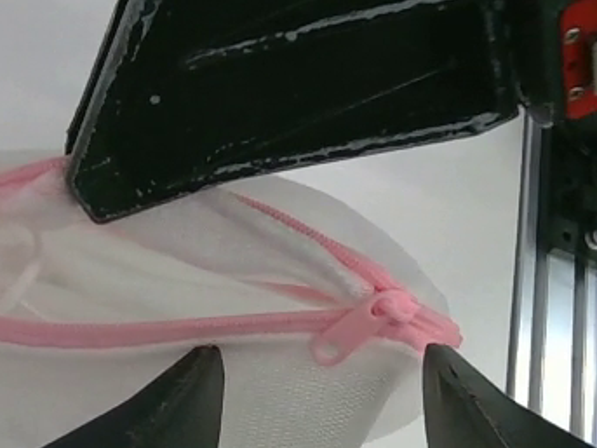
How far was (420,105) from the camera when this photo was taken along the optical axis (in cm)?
12.1

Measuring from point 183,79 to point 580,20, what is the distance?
6.4 cm

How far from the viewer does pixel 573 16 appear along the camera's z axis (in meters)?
0.10

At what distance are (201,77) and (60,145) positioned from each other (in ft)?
0.78

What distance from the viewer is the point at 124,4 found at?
0.12m

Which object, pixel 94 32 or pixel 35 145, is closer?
pixel 35 145

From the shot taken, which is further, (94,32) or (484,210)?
(484,210)

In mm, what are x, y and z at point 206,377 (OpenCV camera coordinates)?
(-17, 29, 128)

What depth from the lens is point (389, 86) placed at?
12.2 centimetres

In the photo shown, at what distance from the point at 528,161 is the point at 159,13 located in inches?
14.63

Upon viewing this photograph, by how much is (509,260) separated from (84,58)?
265mm

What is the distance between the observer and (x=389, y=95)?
0.12m

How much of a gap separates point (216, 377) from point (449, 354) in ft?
0.16

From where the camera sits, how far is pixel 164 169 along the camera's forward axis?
0.13 meters

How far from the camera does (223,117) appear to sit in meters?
0.12

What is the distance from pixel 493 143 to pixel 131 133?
0.35 metres

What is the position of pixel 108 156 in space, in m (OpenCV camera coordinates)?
(-0.035, -0.012, 0.126)

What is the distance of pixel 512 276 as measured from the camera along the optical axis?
1.331 ft

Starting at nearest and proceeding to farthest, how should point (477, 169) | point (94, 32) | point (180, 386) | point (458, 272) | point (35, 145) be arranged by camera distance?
point (180, 386) → point (35, 145) → point (94, 32) → point (458, 272) → point (477, 169)

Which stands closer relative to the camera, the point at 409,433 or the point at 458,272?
the point at 409,433

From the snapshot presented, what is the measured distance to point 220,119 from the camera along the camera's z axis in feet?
0.41

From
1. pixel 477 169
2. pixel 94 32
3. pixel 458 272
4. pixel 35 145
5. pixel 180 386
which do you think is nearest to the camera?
pixel 180 386

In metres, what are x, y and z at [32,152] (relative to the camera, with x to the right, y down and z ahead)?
(-0.127, -0.034, 0.329)
